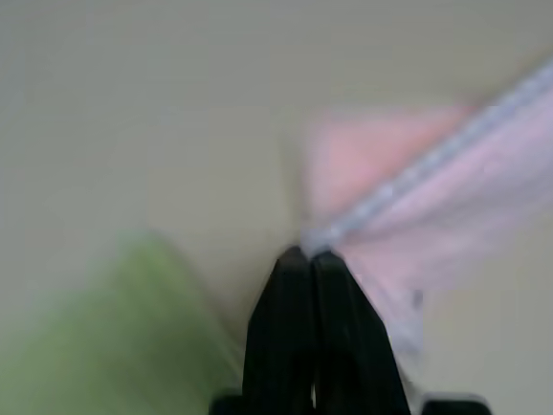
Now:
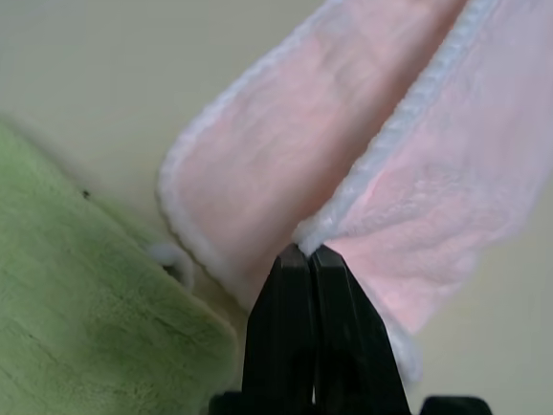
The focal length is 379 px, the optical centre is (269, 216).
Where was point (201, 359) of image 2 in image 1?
out of view
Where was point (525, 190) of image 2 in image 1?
out of view
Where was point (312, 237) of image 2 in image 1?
moved
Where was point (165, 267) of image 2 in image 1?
hidden
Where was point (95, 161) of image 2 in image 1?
[217, 278]
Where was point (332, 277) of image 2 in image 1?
on the gripper
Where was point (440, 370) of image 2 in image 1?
out of view
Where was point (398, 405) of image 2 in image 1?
on the gripper
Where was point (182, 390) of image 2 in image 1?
out of view
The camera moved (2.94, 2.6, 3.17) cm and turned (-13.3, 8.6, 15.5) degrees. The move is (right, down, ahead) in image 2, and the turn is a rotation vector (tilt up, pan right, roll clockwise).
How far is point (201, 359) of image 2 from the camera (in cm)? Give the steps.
Same point in image 1: out of view, so can't triangulate
Estimated depth ≈ 14.3 cm
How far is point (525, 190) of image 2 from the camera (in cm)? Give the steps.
Same point in image 1: out of view, so can't triangulate
Estimated depth ≈ 17.8 cm
